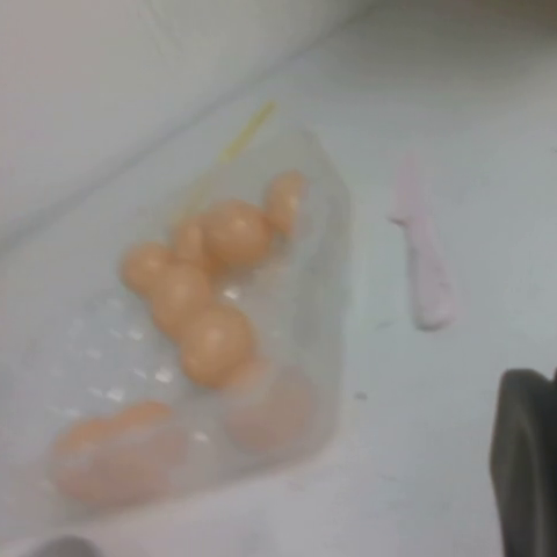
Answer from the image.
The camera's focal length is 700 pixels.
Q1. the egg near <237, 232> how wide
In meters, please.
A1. approximately 0.044 meters

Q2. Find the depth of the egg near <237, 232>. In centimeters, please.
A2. approximately 45.2 centimeters

